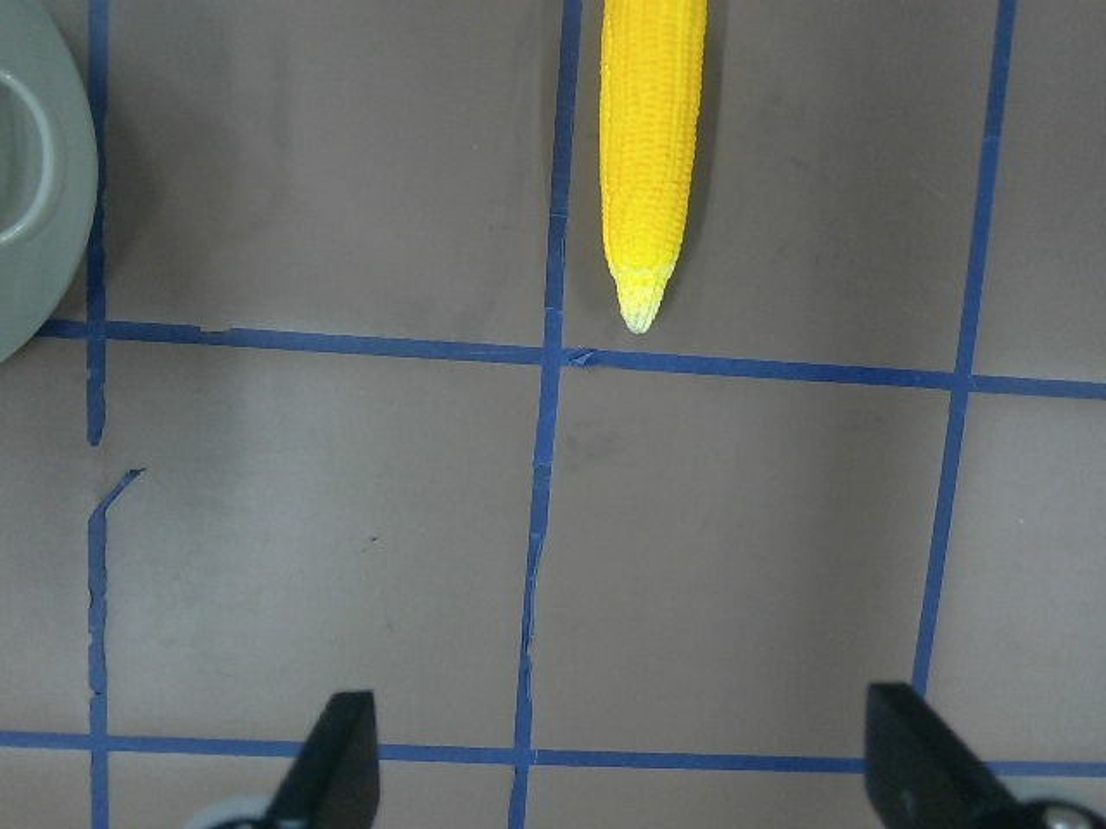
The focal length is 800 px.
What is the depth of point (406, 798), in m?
0.475
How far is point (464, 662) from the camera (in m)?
0.465
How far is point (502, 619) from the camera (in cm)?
46.2
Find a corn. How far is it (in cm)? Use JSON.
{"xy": [650, 76], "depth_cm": 38.0}
